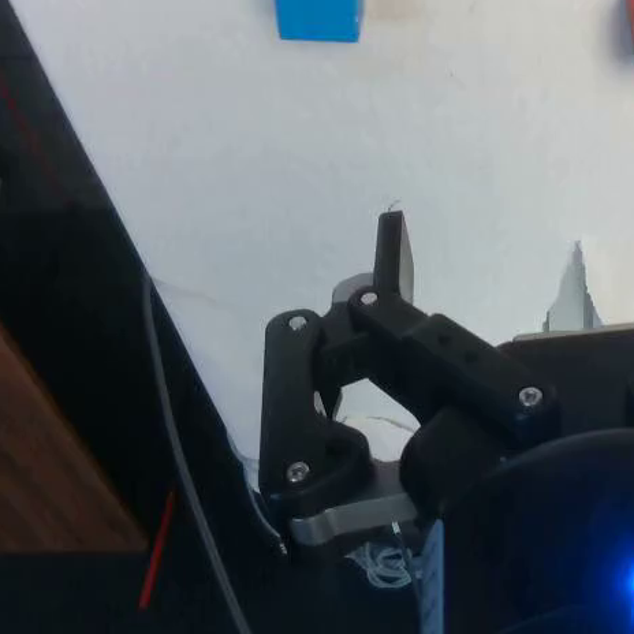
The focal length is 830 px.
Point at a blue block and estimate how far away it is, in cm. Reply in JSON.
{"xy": [317, 8], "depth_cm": 49.7}
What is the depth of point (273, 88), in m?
0.591
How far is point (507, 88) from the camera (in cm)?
58.4
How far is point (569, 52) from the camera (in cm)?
56.4
